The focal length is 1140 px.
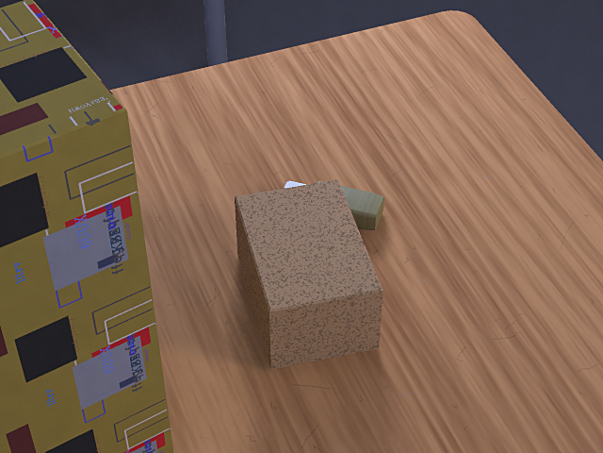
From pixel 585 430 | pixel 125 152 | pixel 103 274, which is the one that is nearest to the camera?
pixel 125 152

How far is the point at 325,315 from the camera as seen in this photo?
49.7 cm

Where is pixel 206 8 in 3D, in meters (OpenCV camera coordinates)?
(-0.128, -0.294, 1.538)

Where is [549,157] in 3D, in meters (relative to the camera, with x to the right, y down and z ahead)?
(0.135, -0.038, 0.619)

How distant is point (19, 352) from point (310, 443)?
155mm

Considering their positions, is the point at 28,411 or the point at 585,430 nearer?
the point at 28,411

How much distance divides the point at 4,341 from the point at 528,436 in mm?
234

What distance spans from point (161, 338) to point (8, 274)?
0.592ft

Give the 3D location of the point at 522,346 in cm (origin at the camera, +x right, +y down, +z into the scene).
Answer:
(10.2, 5.5, 52.4)

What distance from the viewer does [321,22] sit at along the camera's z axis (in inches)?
72.66

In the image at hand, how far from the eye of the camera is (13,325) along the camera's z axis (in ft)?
1.21

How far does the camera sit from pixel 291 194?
538mm

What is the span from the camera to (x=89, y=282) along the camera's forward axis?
376mm

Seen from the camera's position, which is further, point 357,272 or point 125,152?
point 357,272

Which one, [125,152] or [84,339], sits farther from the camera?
[84,339]

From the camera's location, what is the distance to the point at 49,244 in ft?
1.17

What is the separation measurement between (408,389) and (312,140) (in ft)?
0.58

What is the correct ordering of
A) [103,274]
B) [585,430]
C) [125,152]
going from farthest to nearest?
[585,430]
[103,274]
[125,152]

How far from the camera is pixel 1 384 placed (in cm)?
38.2

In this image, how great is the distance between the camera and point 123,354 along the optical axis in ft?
1.34

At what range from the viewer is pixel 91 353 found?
1.305 ft

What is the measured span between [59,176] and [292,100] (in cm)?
32.6

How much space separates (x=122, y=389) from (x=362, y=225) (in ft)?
0.63
